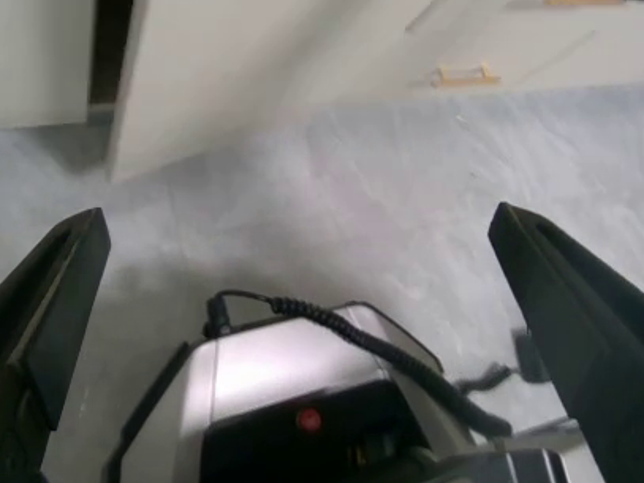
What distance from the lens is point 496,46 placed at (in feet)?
2.941

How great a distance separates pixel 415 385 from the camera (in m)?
0.686

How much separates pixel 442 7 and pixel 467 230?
1.755 ft

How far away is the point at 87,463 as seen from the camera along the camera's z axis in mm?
694

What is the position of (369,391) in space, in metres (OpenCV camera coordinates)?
(0.058, 0.191, 0.661)

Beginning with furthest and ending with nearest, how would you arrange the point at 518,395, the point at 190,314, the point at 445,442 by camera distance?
the point at 518,395, the point at 190,314, the point at 445,442

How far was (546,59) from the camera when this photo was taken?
1035mm

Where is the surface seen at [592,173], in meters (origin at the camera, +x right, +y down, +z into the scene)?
(0.671, -0.170, 1.360)

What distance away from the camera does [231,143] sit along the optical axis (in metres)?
0.887

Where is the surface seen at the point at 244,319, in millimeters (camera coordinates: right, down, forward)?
(-96, 95, 625)

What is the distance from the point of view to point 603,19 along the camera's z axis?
0.924 metres

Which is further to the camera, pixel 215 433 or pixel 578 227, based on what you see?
pixel 578 227

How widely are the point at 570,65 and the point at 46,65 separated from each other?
1.007 meters

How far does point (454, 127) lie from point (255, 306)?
0.714 metres

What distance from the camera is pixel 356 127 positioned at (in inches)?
40.72

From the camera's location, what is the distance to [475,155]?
1.175 metres

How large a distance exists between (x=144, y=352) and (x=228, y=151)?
1.213ft

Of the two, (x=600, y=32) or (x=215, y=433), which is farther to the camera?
(x=600, y=32)

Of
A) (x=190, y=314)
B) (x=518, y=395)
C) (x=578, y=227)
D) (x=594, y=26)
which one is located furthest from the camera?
(x=578, y=227)

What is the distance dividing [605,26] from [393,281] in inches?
22.93

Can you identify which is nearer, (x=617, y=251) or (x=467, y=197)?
(x=467, y=197)

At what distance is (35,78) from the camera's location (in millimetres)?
553

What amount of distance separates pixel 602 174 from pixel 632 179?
0.117m
